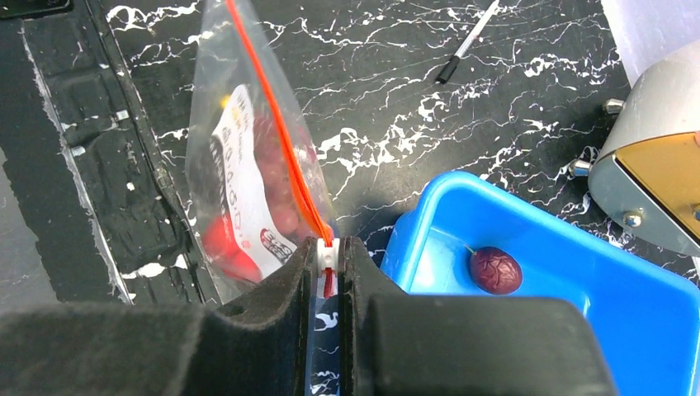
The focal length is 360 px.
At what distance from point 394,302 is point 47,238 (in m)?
0.427

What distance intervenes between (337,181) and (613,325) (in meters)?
0.424

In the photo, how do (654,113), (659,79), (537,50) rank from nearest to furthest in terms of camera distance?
(654,113) < (659,79) < (537,50)

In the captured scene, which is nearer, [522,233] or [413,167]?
[522,233]

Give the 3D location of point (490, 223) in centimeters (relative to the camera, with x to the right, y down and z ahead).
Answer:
(15.5, 2.4, 39.5)

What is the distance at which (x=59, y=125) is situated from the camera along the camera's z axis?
13.80 inches

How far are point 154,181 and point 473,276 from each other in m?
0.383

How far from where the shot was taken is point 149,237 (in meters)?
0.369

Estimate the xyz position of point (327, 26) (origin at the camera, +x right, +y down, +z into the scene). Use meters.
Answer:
(-0.028, -0.215, 0.438)

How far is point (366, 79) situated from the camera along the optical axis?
44.9 centimetres

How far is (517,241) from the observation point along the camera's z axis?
419 millimetres

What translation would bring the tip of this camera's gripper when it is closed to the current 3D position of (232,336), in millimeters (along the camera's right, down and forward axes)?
(-5, -2, -109)

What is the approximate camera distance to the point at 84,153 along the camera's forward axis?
1.172ft

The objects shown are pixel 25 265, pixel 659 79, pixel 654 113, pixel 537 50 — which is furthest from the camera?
pixel 537 50

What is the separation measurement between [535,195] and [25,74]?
0.615 metres

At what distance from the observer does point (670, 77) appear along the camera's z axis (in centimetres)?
43.1

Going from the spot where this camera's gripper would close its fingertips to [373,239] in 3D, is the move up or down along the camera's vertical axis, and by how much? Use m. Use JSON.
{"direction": "down", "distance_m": 0.029}

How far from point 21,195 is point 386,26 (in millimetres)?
441

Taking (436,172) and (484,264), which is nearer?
(484,264)

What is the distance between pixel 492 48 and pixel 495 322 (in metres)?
0.560

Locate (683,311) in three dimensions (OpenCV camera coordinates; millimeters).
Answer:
(395, 130, 420)

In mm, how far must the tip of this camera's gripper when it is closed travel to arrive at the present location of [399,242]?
238

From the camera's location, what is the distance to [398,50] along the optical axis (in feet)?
1.522

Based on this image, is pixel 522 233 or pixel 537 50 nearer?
pixel 522 233

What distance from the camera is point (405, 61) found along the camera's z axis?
18.33 inches

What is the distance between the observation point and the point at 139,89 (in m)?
0.374

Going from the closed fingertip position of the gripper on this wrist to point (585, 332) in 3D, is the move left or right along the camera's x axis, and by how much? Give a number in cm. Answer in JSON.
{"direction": "right", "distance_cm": 3.0}
